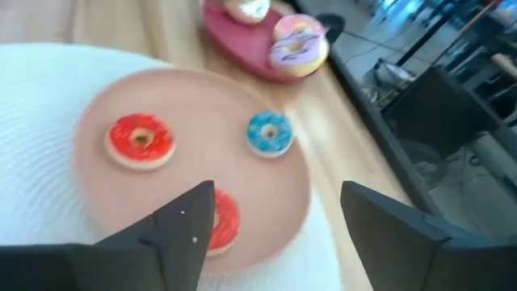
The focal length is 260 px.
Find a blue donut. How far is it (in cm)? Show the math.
Position in the image: (270, 130)
Edges: (246, 133), (292, 133)
Span in the image = 292 - 246 = 46 px
Actual span: about 4.4 cm
Depth = focal length * actual span / span in the image = 260 * 4.4 / 46 = 24.9 cm
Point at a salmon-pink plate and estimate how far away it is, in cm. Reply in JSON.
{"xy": [207, 107], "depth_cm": 26.7}
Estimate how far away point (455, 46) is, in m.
2.342
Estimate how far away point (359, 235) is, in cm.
9.2
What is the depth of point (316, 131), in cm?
34.8
